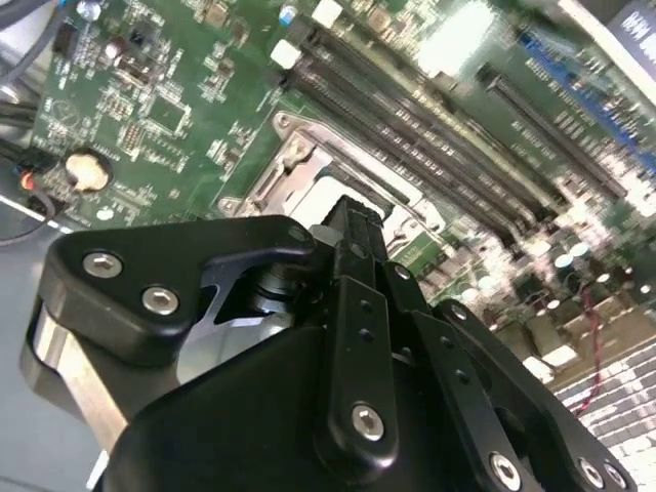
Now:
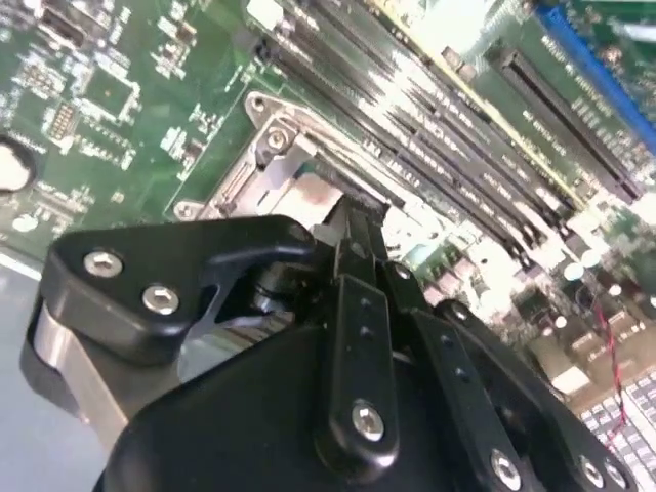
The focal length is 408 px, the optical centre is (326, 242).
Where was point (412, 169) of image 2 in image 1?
[414, 172]
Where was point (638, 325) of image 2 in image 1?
[626, 309]
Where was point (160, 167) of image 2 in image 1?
[206, 171]
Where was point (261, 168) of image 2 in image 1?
[287, 172]
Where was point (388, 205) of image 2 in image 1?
[394, 203]
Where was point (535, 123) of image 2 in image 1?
[524, 132]
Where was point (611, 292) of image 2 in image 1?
[599, 280]
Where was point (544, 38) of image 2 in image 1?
[528, 61]
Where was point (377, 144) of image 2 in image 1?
[383, 152]
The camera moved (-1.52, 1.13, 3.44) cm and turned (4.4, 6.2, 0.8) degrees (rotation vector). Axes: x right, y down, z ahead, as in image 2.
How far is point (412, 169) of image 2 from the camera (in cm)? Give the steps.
In image 1: (414, 172)
Lens distortion: small
Corrected for the turn = (414, 172) rotated by (-4.4, -6.2, -0.8) degrees = (367, 204)
Parallax in x = 367 - 412 = -45 px
Pixels from centre = 367 - 326 = 41 px
Depth = (focal length * move right - pixels from centre * move ahead) / parallax = (408 * (-1.52) - 41 * 3.44) / (-45) = (-620.16 - 141.04) / (-45) = -761.2 / (-45) = 16.9 cm
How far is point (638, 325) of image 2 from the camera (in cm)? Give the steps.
In image 1: (626, 309)
Lens distortion: small
Corrected for the turn = (626, 309) rotated by (-4.4, -6.2, -0.8) degrees = (568, 332)
Parallax in x = 568 - 638 = -70 px
Pixels from centre = 568 - 326 = 242 px
Depth = (focal length * move right - pixels from centre * move ahead) / parallax = (408 * (-1.52) - 242 * 3.44) / (-70) = (-620.16 - 832.48) / (-70) = -1452.64 / (-70) = 20.8 cm
